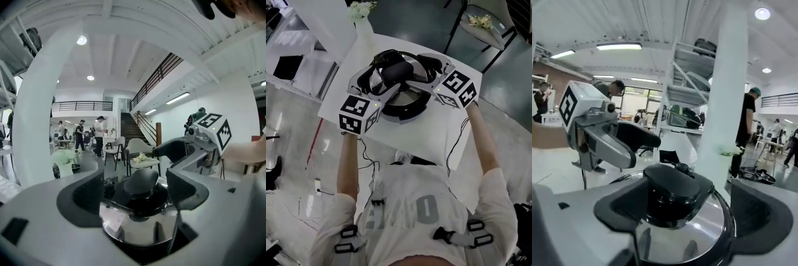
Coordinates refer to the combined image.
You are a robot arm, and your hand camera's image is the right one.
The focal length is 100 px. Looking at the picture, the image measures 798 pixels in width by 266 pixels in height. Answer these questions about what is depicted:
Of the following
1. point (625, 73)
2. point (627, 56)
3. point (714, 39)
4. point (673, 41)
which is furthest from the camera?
point (625, 73)

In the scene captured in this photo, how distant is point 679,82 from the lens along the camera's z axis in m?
1.917

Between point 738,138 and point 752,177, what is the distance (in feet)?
2.645

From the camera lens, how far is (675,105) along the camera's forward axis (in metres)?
1.058

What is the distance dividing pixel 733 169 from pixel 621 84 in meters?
2.326

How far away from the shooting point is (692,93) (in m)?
1.080

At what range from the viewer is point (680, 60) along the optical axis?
111.3 centimetres

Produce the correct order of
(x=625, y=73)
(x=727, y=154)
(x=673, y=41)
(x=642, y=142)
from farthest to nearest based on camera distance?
1. (x=625, y=73)
2. (x=673, y=41)
3. (x=727, y=154)
4. (x=642, y=142)

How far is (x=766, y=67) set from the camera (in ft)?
10.429

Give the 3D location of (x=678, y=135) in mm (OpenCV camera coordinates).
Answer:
(333, 74, 2471)

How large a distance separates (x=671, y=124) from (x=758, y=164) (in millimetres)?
2173

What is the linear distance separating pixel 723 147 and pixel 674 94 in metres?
1.117

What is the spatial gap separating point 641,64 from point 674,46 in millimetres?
3401

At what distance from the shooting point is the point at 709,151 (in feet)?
2.503

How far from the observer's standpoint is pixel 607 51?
2788 millimetres

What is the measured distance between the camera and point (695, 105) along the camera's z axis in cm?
186.8

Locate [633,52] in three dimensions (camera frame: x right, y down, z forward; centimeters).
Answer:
(-114.6, -254.4, 279.9)

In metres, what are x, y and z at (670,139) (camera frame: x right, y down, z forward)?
(0.098, 0.129, 2.054)

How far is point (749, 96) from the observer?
41.83 inches

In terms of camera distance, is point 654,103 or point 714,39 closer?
point 714,39

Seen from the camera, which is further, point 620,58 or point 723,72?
point 620,58

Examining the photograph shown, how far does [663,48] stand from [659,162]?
2592mm

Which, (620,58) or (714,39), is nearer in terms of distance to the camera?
(714,39)
